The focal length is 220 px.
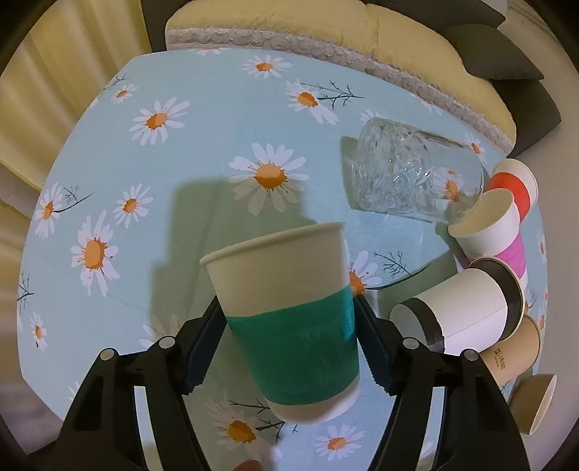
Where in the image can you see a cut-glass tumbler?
[413,178]

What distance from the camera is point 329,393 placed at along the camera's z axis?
86 mm

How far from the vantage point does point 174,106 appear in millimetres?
172

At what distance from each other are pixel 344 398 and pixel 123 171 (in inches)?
9.18

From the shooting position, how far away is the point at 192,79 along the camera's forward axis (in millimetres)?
184

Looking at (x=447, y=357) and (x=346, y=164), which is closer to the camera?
(x=447, y=357)

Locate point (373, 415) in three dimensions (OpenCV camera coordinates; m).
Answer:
(0.066, 0.138, 0.129)

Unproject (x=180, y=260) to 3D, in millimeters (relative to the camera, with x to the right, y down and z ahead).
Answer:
(-77, 13, 142)

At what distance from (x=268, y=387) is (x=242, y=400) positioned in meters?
0.056

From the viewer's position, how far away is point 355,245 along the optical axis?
0.525 ft

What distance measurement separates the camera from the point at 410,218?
0.172 m

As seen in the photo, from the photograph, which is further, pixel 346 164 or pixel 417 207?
pixel 346 164

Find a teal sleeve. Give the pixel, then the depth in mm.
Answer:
(290,319), 82 mm

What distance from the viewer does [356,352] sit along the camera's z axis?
99 mm

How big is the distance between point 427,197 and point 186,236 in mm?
166

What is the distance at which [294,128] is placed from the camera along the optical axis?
0.179 m

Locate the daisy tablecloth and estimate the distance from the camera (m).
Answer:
(188,152), 0.161 m

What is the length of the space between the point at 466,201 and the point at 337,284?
0.123 metres

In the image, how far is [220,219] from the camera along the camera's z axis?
5.99 inches

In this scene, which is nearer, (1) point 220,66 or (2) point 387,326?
(2) point 387,326
